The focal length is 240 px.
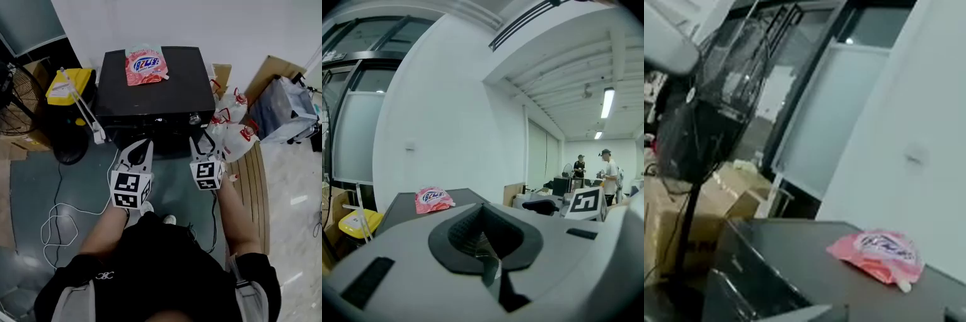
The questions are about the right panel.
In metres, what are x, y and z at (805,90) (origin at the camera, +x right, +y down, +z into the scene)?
(-0.016, -0.606, 2.108)

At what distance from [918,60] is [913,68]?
5.2 centimetres

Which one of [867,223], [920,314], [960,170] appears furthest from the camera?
[867,223]

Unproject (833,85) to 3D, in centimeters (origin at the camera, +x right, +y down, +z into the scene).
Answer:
(20.6, -61.3, 194.1)

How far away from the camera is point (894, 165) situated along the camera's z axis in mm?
1075

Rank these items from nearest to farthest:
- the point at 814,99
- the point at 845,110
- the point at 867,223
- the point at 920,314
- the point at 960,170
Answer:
1. the point at 920,314
2. the point at 960,170
3. the point at 867,223
4. the point at 845,110
5. the point at 814,99

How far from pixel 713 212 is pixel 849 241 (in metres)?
1.131

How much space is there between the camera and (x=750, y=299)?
43.5 cm

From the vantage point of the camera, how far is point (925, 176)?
3.127ft

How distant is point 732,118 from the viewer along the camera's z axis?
1115mm

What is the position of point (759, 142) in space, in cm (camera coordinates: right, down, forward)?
(-42.2, -17.4, 233.7)

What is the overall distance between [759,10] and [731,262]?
11.346 ft

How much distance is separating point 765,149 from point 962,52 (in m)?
1.655

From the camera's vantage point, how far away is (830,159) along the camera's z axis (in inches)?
69.58

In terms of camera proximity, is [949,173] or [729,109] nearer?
[949,173]

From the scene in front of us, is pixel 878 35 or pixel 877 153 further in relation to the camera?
pixel 878 35

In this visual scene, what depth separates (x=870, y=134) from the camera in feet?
3.933

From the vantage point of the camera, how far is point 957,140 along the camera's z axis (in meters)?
0.891

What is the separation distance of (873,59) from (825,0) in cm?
104.1

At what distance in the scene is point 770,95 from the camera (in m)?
2.418

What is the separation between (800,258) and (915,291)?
0.271m

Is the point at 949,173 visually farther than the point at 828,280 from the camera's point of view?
Yes

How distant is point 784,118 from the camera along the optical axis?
2.097 metres
